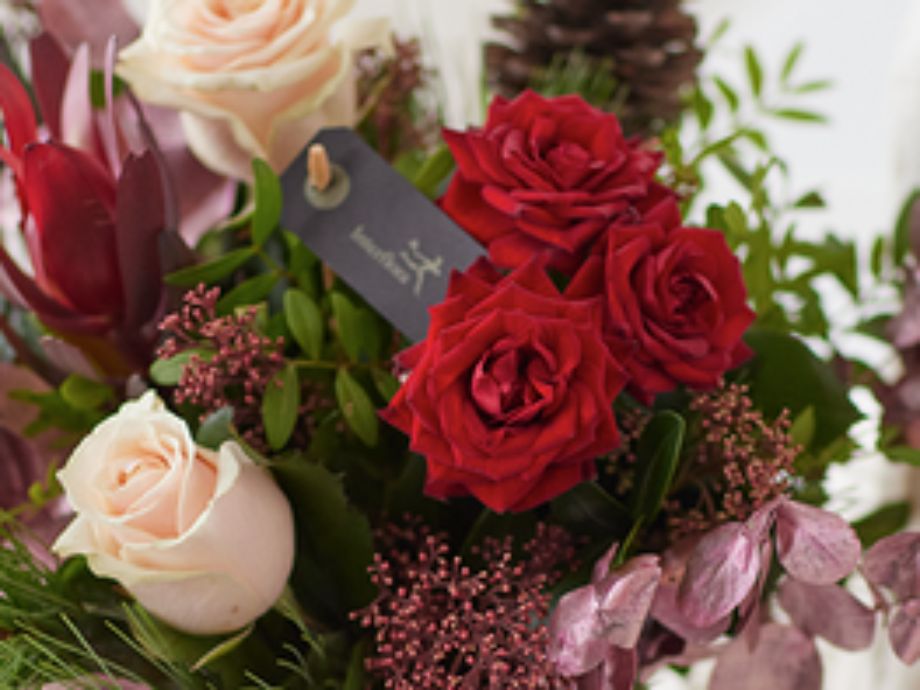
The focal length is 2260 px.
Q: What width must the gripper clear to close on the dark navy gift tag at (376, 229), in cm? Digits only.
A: 2.9
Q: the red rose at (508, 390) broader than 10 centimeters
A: No
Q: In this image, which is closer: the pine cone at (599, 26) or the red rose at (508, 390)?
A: red rose
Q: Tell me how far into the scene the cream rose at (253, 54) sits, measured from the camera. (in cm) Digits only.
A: 56.7
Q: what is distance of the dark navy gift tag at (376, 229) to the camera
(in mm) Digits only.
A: 566
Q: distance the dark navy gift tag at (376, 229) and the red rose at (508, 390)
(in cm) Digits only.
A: 7.7
